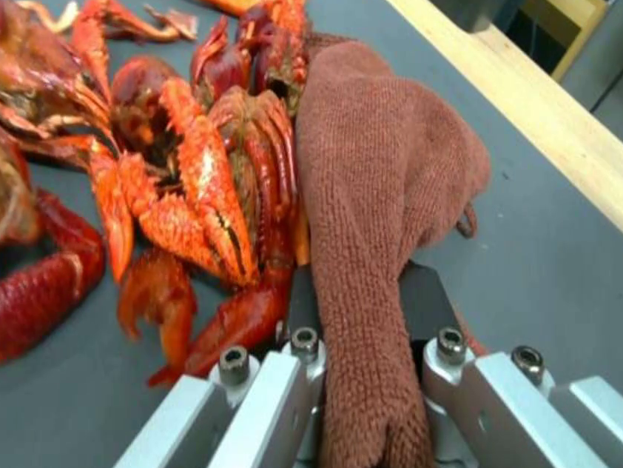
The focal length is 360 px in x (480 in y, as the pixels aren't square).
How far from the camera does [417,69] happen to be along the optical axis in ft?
0.966

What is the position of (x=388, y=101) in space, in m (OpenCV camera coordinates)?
(0.028, -0.036, 0.130)

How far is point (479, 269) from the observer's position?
6.96 inches

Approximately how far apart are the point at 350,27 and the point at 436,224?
0.199 meters

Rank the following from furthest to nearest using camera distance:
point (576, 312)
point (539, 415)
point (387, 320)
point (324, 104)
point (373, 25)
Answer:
point (373, 25) → point (576, 312) → point (324, 104) → point (387, 320) → point (539, 415)

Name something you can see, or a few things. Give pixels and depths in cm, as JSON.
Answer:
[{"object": "towel", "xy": [378, 201], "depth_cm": 11.0}]

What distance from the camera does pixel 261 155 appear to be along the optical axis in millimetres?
126

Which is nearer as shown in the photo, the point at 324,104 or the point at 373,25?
the point at 324,104

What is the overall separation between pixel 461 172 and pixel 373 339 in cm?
7.9

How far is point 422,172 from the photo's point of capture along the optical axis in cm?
13.3

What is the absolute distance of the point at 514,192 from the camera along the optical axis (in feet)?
0.787

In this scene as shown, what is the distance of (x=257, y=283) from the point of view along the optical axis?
118mm

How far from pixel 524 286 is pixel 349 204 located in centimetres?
12.8

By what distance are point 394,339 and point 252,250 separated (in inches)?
2.04

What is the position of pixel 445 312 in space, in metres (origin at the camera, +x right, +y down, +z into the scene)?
(0.039, 0.017, 0.103)

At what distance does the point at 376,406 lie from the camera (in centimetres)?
8.2

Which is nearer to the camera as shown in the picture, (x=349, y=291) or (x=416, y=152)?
(x=349, y=291)

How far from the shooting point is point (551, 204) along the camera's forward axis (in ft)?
0.833
